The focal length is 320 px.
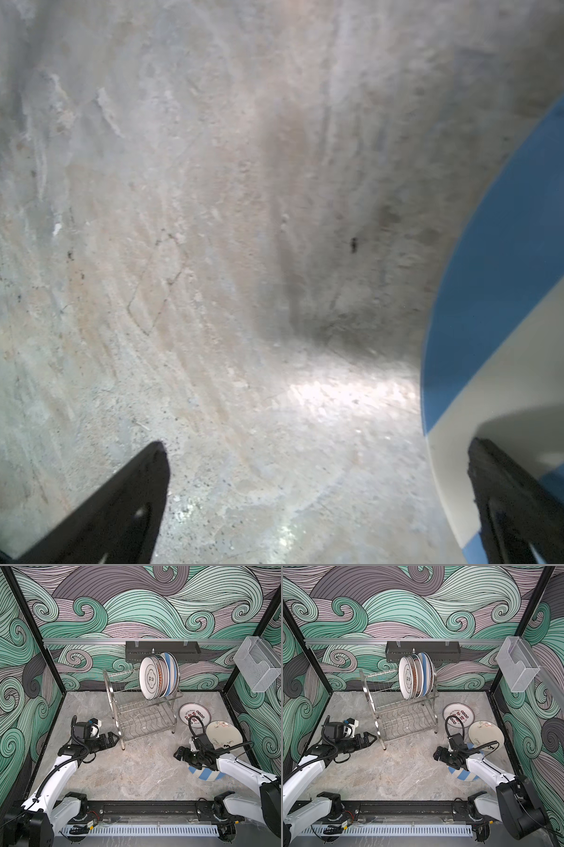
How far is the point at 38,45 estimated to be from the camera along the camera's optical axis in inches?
6.71

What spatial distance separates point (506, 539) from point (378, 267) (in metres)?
0.067

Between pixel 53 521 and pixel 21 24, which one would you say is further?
pixel 53 521

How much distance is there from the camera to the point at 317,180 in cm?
10.3

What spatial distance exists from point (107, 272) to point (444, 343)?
16.7 centimetres

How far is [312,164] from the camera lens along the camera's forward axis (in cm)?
10.3

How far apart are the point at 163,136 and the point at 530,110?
128 millimetres

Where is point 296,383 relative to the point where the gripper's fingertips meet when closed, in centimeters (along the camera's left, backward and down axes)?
(0.3, -3.0, -1.2)

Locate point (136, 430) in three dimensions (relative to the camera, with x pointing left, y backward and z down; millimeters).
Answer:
(83, -196, 81)

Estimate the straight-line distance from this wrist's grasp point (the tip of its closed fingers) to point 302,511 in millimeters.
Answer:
61

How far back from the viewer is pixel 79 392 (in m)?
0.224

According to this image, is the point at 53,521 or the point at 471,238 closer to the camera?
the point at 471,238

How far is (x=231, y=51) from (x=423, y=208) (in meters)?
0.083

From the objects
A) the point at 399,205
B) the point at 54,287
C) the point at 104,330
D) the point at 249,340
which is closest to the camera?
the point at 399,205

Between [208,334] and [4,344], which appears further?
[4,344]

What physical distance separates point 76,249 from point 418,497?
7.86 inches

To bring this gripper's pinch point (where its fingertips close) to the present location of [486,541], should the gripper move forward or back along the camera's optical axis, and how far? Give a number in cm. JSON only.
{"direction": "back", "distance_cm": 2.8}

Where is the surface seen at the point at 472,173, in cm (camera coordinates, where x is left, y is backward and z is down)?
(-5.1, -7.9, -2.7)

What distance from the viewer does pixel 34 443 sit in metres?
0.285

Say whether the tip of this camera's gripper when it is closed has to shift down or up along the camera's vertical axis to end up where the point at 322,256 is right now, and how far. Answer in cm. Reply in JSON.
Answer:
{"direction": "up", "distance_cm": 5.7}

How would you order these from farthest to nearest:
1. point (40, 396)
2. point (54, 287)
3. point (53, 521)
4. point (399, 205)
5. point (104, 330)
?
point (53, 521), point (40, 396), point (54, 287), point (104, 330), point (399, 205)

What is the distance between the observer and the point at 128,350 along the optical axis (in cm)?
18.3

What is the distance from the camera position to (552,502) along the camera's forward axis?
0.193 feet

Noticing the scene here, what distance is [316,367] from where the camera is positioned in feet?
0.388

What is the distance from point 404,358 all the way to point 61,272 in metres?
0.202

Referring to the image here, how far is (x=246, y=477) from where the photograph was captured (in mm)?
152

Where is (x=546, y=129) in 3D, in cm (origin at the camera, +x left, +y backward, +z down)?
(-6.1, -6.6, -3.3)
